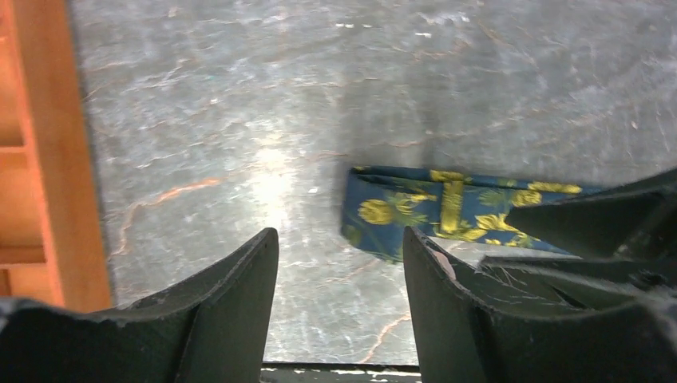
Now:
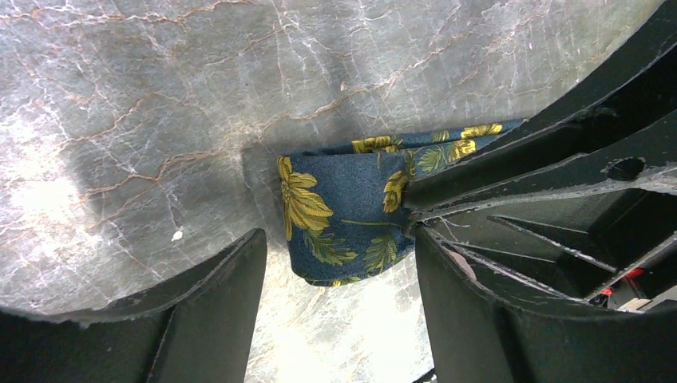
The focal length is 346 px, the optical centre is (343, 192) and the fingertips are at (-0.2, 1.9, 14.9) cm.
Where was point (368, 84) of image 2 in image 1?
[448, 133]
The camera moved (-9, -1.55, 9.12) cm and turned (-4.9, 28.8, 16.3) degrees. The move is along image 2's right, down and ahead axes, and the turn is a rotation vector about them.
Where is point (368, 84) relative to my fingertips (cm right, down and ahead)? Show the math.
In image 1: (448, 133)
Lens distortion: small
With the camera's turn undone = (448, 133) rotated by (4.9, -28.8, -16.3) degrees = (247, 100)
Disparity in x = 247 - 368 = -121 px
Pixels from centre = 247 - 343 = -96 px
Depth = (focal length * move right - pixels from centre * move ahead) / disparity = (346 * (-9) - (-96) * 9.12) / (-121) = (-3114 - (-875.52)) / (-121) = -2238.48 / (-121) = 18.5 cm
Right of the camera = (x - centre x) * depth / focal length = (368 - 343) * 18.5 / 346 = 1.3 cm
Down from the camera = (y - centre y) * depth / focal length = (84 - 192) * 18.5 / 346 = -5.8 cm
Offset = (right, down, depth) - fingertips = (1.3, -5.8, 18.5) - (-0.2, 1.9, 14.9) = (1.5, -7.7, 3.6) cm
Between the fingers? no
